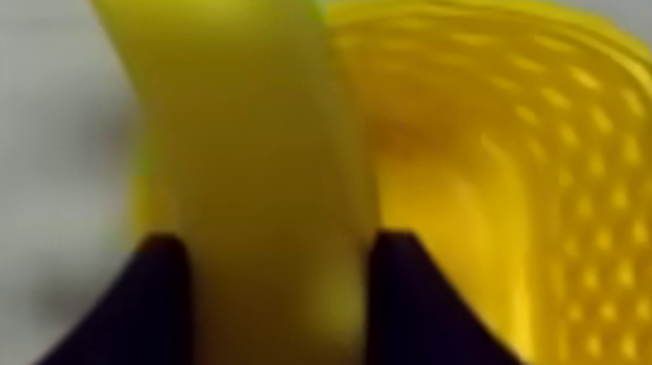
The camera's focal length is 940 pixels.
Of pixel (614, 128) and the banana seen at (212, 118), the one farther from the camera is pixel (614, 128).
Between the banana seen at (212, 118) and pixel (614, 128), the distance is 9.6 inches.
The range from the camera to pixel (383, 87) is 14.6 inches.
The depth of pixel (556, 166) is 14.7 inches.
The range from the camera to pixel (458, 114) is 15.2 inches.
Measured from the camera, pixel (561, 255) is 14.7 inches away.
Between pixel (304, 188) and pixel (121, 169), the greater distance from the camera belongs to pixel (121, 169).
